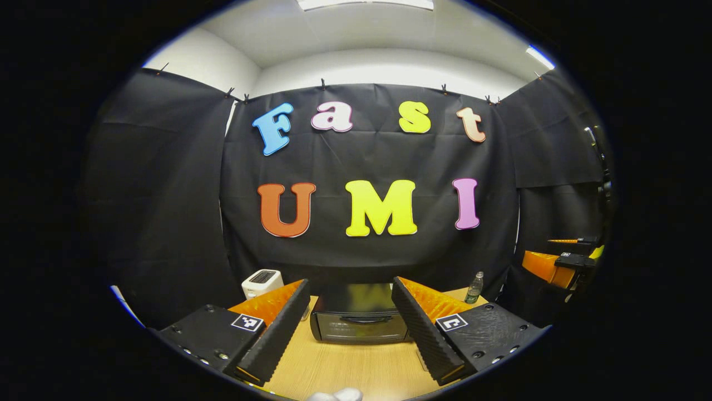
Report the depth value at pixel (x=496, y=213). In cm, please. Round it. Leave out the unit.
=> 73
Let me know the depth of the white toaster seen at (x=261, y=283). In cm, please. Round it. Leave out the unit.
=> 54
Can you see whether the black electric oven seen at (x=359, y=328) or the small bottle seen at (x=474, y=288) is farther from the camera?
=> small bottle
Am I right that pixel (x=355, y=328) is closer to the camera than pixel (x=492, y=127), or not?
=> Yes
